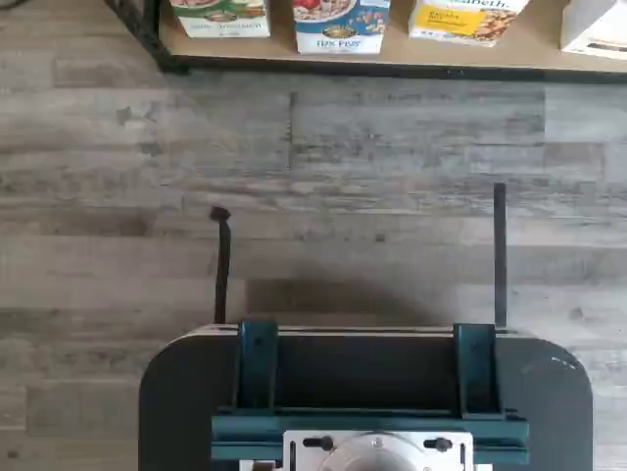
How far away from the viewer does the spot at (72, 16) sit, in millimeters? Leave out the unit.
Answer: 1005
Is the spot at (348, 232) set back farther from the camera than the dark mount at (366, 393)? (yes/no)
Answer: yes
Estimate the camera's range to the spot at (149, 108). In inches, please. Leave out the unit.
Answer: 39.3
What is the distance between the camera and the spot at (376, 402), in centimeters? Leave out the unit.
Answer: 65.0
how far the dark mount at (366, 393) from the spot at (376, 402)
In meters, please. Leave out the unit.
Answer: 0.014
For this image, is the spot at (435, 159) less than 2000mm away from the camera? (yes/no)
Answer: yes
